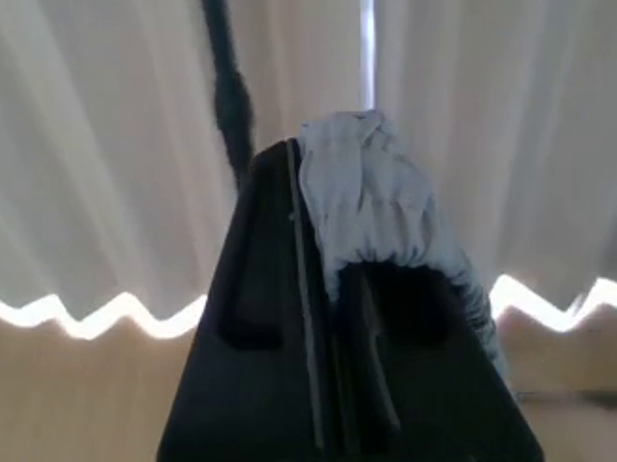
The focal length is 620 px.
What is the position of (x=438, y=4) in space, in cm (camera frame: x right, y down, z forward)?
(15.0, -26.6, 71.5)

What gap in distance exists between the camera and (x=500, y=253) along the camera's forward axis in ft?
3.624

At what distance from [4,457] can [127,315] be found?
13.53 inches

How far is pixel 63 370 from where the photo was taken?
123.0 centimetres

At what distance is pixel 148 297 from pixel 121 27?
632 mm

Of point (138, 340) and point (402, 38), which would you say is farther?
point (138, 340)

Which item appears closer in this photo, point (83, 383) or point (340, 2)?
point (340, 2)

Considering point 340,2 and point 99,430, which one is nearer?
point 340,2

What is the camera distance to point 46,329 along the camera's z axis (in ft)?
4.217

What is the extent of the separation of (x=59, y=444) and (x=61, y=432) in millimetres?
21

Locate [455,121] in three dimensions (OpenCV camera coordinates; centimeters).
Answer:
(20.0, -15.4, 86.2)

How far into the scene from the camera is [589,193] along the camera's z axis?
3.208ft

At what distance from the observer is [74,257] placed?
3.679 feet

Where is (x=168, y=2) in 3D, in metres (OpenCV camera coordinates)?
(-0.164, -0.266, 0.687)

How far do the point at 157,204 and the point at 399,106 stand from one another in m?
0.423

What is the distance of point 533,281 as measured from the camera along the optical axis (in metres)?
1.173

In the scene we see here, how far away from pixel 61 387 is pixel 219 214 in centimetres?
52.8

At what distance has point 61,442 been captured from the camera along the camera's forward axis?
1.148 meters

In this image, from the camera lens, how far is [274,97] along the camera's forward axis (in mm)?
828

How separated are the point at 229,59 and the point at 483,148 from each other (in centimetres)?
52.9

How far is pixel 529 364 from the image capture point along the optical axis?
1.197 metres
